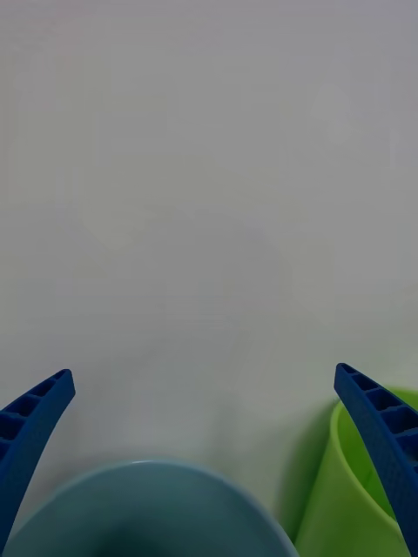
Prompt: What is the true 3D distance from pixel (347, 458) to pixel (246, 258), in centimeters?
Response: ~22.6 cm.

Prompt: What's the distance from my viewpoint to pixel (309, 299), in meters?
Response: ~0.241 m.

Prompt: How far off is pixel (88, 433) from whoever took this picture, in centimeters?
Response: ~21.8 cm.

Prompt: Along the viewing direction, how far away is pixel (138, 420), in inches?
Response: ~9.0 in.

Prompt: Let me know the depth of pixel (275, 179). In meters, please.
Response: ~0.201 m.

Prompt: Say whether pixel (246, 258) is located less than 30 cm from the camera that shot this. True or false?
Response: True.

